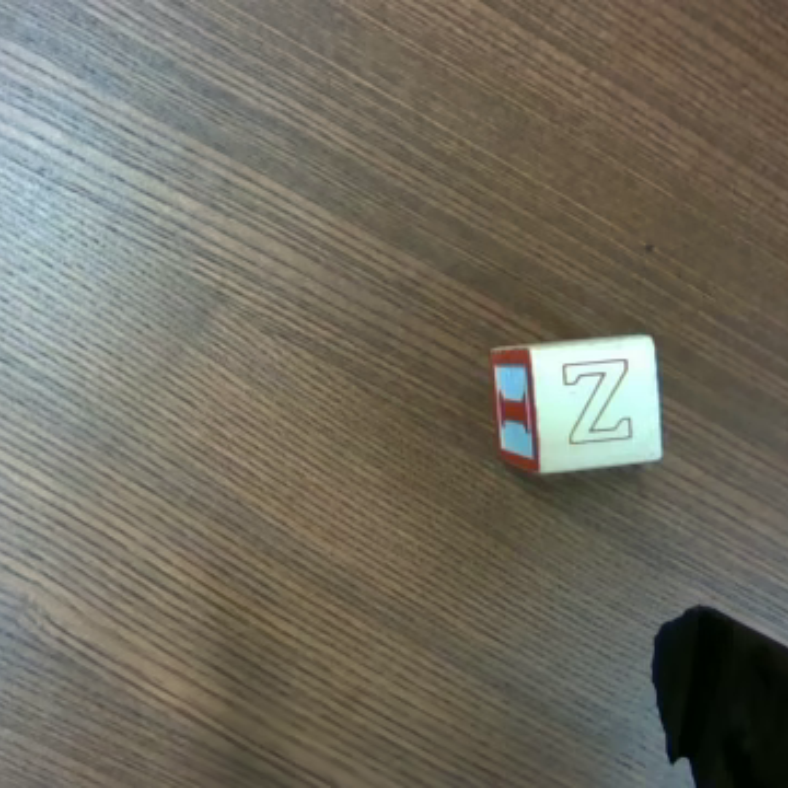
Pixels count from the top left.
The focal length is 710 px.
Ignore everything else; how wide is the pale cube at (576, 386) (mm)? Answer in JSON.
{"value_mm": 37}
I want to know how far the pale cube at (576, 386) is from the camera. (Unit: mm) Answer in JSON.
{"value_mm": 163}
